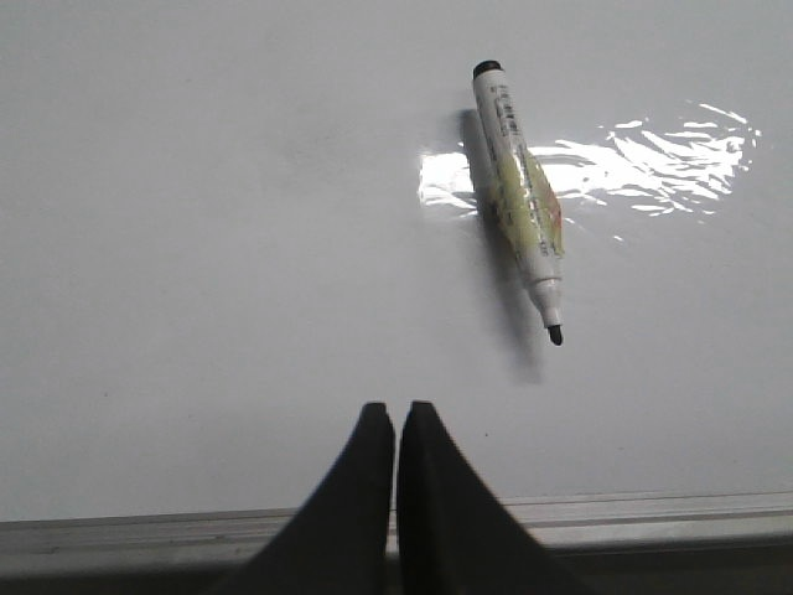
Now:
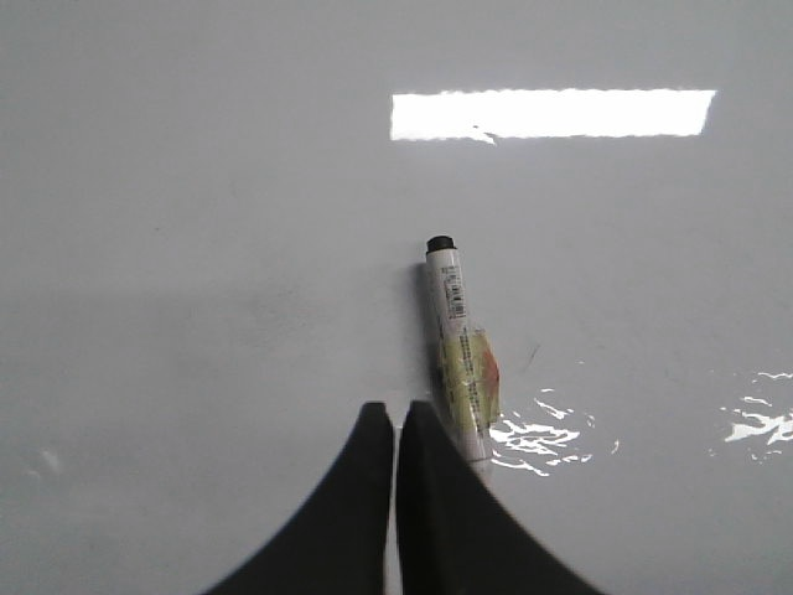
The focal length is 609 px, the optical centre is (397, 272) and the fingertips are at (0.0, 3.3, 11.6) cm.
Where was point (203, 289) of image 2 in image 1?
[234, 137]
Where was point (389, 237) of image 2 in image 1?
[432, 83]
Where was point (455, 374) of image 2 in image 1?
[512, 194]
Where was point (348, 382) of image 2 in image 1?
[393, 222]
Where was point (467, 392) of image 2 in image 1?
[526, 208]
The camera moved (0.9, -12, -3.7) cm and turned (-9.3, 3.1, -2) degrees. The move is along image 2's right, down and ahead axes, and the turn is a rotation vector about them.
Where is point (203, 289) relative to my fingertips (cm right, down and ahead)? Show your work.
Match in image 1: (234, 137)
Lens distortion: small
Corrected for the turn = (234, 137) rotated by (9.3, -3.1, 2) degrees = (195, 18)
Shift in y = 18 − 289 = -271 px
Pixels from centre = 18 − 272 = -254 px
Depth = (focal length × move down − pixels from centre × move ahead) / shift = (609 × (-12) − (-254) × (-3.7)) / (-271) = (-7308 − 939.8) / (-271) = -8247.8 / (-271) = 30.4 cm
Right of the camera = (x − centre x) × depth / focal length = (203 − 397) × 30.4 / 609 = -9.7 cm
Down from the camera = (y − centre y) × depth / focal length = (289 − 272) × 30.4 / 609 = 0.8 cm
From the fingertips = (right, down, depth) − fingertips = (-9.7, 0.8, 30.4) − (0.0, 3.3, 11.6) = (-9.7, -2.5, 18.8) cm
Is that point where the fingertips would close? no
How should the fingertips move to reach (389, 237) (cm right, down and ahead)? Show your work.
Match in image 1: (432, 83)
Lens distortion: small
Corrected for the turn = (432, 83) rotated by (9.3, -3.1, 2) degrees = (409, -31)
Shift in y = -31 − 237 = -268 px
Pixels from centre = -31 − 272 = -303 px
Depth = (focal length × move down − pixels from centre × move ahead) / shift = (609 × (-12) − (-303) × (-3.7)) / (-268) = (-7308 − 1121.1) / (-268) = -8429.1 / (-268) = 31.5 cm
Right of the camera = (x − centre x) × depth / focal length = (389 − 397) × 31.5 / 609 = -0.4 cm
Down from the camera = (y − centre y) × depth / focal length = (237 − 272) × 31.5 / 609 = -1.8 cm
From the fingertips = (right, down, depth) − fingertips = (-0.4, -1.8, 31.5) − (0.0, 3.3, 11.6) = (-0.4, -5.1, 19.9) cm
Is that point where the fingertips would close? no
